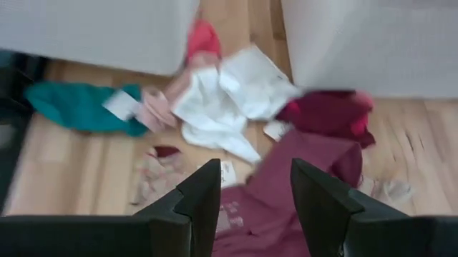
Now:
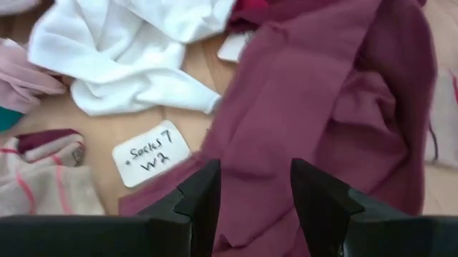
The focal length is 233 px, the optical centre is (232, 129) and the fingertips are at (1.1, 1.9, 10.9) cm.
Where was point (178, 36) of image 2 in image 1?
[247, 114]
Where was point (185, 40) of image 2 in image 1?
[250, 118]
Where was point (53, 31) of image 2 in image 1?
[189, 99]
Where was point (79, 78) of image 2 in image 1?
[189, 124]
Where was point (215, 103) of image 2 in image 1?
[256, 160]
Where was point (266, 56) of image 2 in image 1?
[290, 147]
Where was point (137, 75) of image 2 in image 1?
[221, 132]
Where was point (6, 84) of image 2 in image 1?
[157, 119]
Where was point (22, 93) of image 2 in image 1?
[161, 125]
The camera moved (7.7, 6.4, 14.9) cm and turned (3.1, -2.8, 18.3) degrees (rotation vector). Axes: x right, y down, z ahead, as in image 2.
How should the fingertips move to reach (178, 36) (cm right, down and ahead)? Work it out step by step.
Match in image 1: (247, 114)
Lens distortion: small
Corrected for the turn = (247, 114) rotated by (-3.1, 2.8, -18.3) degrees = (255, 121)
Parallax in y = 121 - 36 = 85 px
Pixels from centre = 121 - 129 = -8 px
Depth = (focal length × move down - pixels from centre × move ahead) / parallax = (233 × 6.4 - (-8) × 14.9) / 85 = (1491.2 - (-119.2)) / 85 = 1610.4 / 85 = 18.9 cm
Right of the camera ≈ -4.4 cm
Down from the camera ≈ -7.7 cm
Offset = (right, down, depth) - fingertips = (-4.4, -7.7, 18.9) - (1.1, 1.9, 10.9) = (-5.5, -9.6, 8.0) cm
Between the fingers? no
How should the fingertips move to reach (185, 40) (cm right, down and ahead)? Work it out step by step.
Match in image 1: (250, 118)
Lens distortion: small
Corrected for the turn = (250, 118) rotated by (-3.1, 2.8, -18.3) degrees = (259, 123)
Parallax in y = 123 - 40 = 83 px
Pixels from centre = 123 - 129 = -6 px
Depth = (focal length × move down - pixels from centre × move ahead) / parallax = (233 × 6.4 - (-6) × 14.9) / 83 = (1491.2 - (-89.4)) / 83 = 1580.6 / 83 = 19.0 cm
Right of the camera = (x - centre x) × depth / focal length = (185 - 232) × 19.0 / 233 = -3.8 cm
Down from the camera = (y - centre y) × depth / focal length = (40 - 129) × 19.0 / 233 = -7.3 cm
Offset = (right, down, depth) - fingertips = (-3.8, -7.3, 19.0) - (1.1, 1.9, 10.9) = (-4.9, -9.2, 8.1) cm
Between the fingers? no
